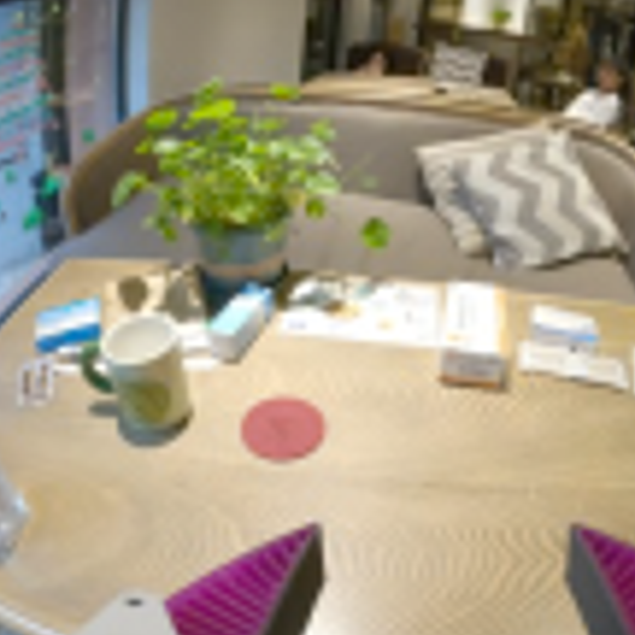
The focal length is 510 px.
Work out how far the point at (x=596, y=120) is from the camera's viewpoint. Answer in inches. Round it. I'd estimate 100 inches.
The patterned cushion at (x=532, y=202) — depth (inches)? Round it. Approximately 50 inches.
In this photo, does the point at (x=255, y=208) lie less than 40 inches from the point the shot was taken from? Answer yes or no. Yes
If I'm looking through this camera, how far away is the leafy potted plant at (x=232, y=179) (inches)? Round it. 25 inches, roughly.
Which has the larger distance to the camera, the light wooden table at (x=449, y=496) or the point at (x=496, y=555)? The light wooden table at (x=449, y=496), it's more distant.
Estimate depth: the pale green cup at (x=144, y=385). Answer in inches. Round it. 19 inches, roughly.
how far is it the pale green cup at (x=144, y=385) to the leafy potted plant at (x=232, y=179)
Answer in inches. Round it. I get 11 inches.
